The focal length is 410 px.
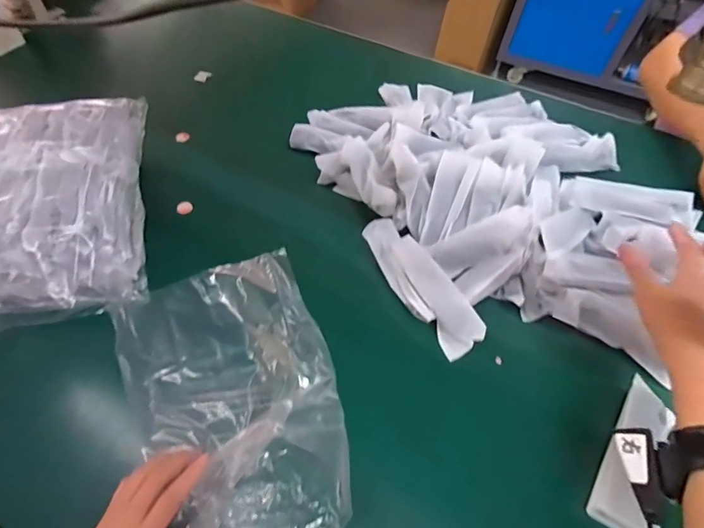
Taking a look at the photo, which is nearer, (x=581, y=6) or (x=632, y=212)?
(x=632, y=212)

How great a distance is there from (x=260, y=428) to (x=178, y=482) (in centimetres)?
8.9

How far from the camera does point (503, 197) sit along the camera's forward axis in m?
0.606

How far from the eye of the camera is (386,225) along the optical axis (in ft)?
1.890

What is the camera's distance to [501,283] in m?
0.548

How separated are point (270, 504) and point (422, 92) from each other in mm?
714

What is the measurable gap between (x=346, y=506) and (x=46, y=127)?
588 millimetres

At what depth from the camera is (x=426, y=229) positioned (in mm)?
589

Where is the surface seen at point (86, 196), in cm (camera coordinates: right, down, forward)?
(-31.8, -8.1, 45.8)

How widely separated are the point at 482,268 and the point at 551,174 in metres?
0.210

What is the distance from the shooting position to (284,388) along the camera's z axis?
456mm

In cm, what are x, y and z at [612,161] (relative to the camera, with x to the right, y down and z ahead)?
(40.8, -16.3, 70.8)

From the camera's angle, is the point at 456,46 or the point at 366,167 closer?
the point at 366,167

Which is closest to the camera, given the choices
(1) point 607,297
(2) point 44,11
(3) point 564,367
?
(1) point 607,297

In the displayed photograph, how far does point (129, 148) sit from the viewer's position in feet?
1.842

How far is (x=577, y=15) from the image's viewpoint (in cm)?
182.4

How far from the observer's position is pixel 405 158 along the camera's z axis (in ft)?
1.994

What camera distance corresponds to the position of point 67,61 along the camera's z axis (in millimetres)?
950

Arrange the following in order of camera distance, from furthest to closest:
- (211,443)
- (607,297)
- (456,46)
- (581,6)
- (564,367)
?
1. (456,46)
2. (581,6)
3. (564,367)
4. (607,297)
5. (211,443)

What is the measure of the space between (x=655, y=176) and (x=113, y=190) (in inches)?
32.08

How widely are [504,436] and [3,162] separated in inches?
30.22

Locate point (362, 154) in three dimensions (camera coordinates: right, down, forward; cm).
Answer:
(1.3, -16.9, 64.2)

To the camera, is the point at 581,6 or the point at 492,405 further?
the point at 581,6
